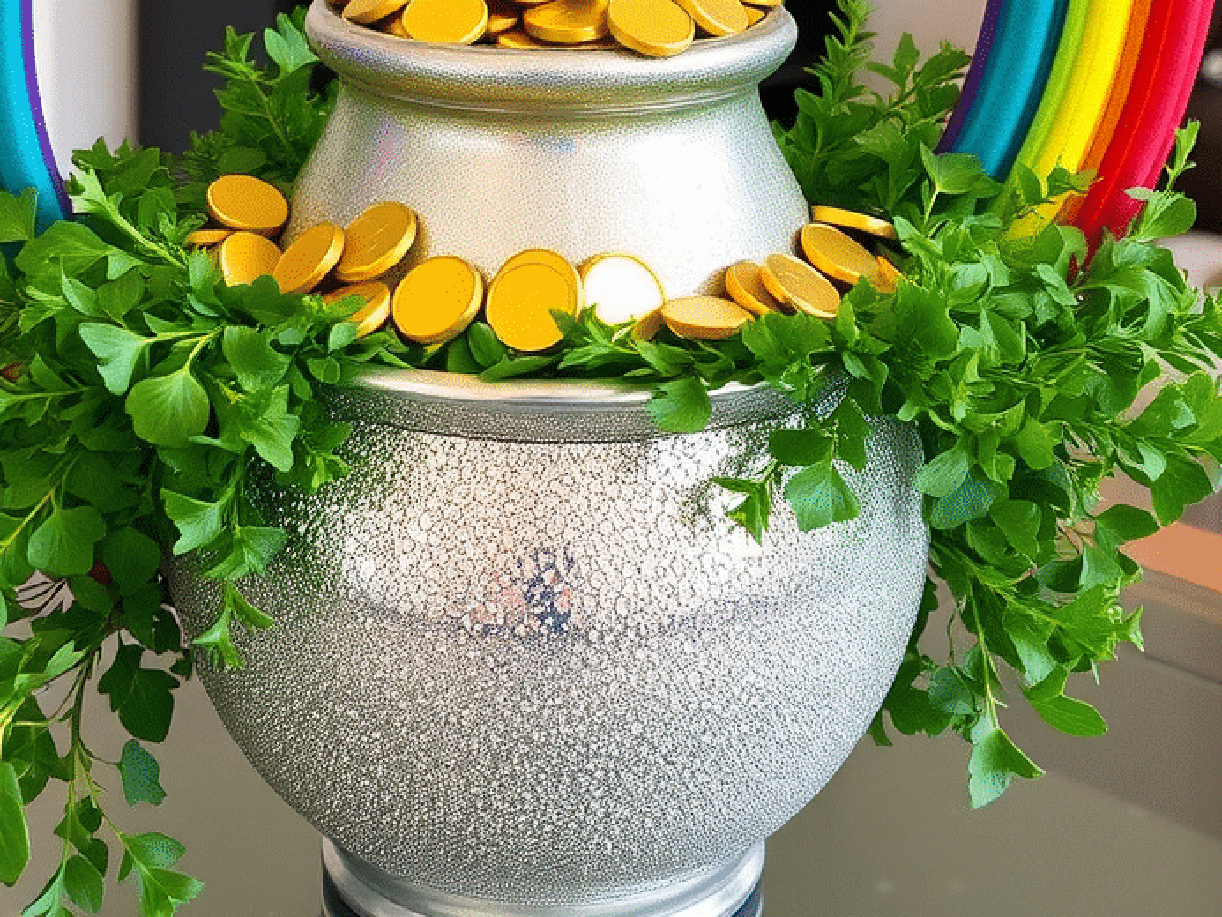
- Along whichever side is longest, how long is the pile of gold coin at [528, 275]? (in inches) Leave out the unit.
= 8.9
